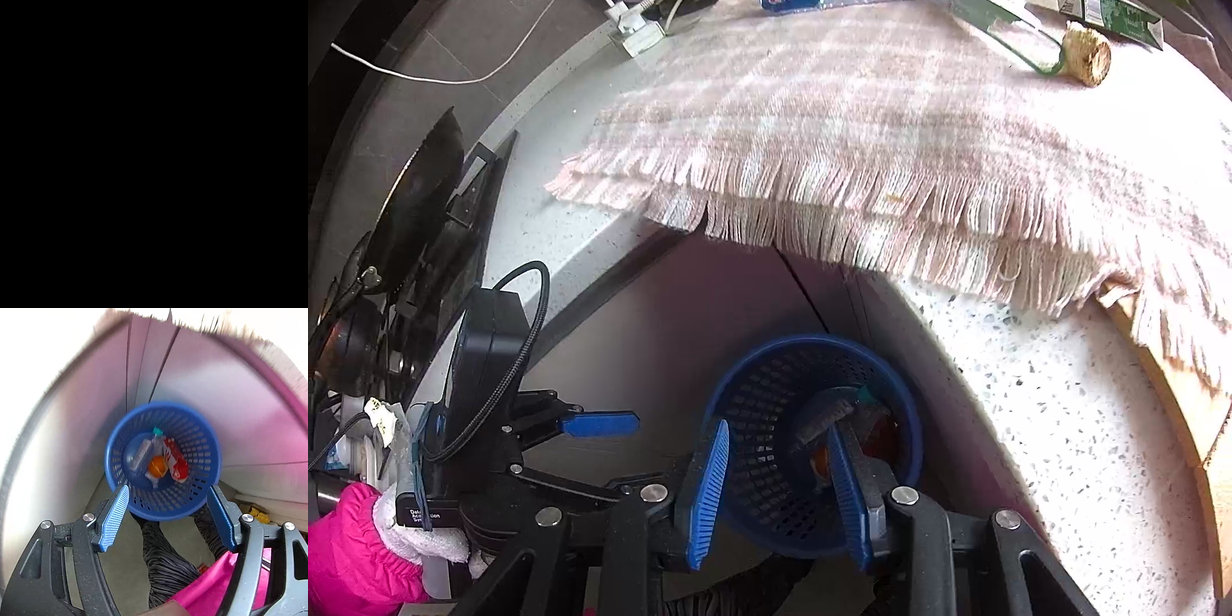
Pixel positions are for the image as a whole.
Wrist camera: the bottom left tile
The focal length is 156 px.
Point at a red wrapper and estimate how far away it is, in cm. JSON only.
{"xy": [176, 462], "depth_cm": 44.4}
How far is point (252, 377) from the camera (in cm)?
18.0
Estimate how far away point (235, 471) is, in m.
0.58
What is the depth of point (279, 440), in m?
0.26
